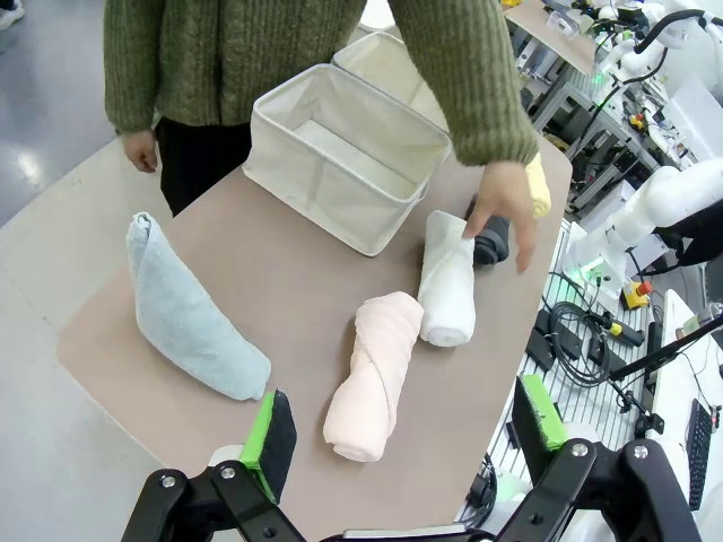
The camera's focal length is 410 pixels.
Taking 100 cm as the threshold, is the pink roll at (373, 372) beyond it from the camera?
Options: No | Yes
No
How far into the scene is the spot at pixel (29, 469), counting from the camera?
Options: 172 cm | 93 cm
93 cm
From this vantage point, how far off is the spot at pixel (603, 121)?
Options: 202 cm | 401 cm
202 cm
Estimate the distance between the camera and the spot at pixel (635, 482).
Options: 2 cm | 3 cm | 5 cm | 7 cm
7 cm
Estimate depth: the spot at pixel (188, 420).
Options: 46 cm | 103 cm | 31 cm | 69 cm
46 cm
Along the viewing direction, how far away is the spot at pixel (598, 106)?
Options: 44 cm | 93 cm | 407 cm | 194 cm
194 cm
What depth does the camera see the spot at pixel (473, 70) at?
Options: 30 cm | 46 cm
46 cm
